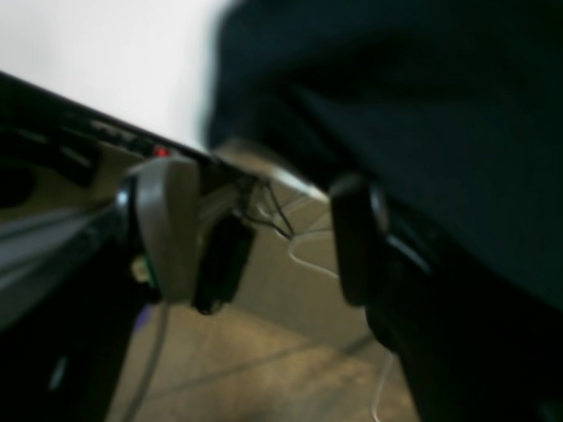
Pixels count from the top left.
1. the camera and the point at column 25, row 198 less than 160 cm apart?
Yes
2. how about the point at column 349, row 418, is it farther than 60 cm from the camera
Yes
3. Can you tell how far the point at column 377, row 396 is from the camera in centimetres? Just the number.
97.5
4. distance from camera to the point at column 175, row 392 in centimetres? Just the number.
103.7
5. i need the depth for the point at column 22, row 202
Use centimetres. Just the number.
98.0
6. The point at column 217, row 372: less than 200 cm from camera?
Yes
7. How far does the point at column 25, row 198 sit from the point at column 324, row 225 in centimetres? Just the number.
88.0
